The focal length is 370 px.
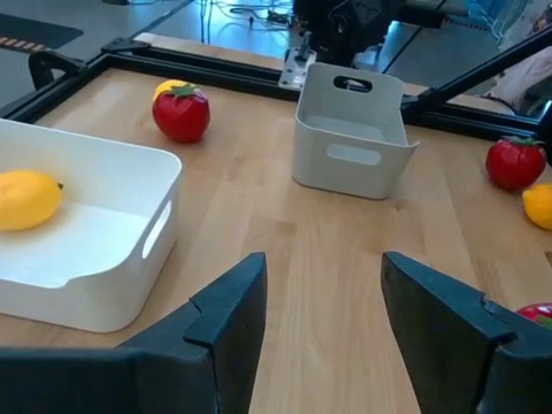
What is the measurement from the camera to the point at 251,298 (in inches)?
3.31

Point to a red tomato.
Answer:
(545, 316)

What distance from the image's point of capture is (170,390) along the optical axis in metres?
0.05

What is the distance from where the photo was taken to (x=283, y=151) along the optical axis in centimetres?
49.5

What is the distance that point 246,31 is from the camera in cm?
327.1

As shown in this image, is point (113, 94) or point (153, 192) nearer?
point (153, 192)

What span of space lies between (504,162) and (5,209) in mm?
546

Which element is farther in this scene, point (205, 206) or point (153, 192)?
point (205, 206)

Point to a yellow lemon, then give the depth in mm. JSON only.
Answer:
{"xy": [13, 198], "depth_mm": 315}

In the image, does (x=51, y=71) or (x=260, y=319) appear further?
(x=51, y=71)

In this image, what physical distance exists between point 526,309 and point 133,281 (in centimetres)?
29.8

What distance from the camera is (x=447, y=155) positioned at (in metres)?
0.54

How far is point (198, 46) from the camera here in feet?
2.33

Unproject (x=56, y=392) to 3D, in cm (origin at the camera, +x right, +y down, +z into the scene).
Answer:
(-2.2, 1.8, 3.7)

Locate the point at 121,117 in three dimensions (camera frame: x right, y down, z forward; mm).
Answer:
(-206, -119, 505)

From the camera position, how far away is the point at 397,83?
52.3 cm

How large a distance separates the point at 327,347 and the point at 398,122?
0.32m

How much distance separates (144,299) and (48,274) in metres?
0.09

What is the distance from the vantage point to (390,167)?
1.334ft
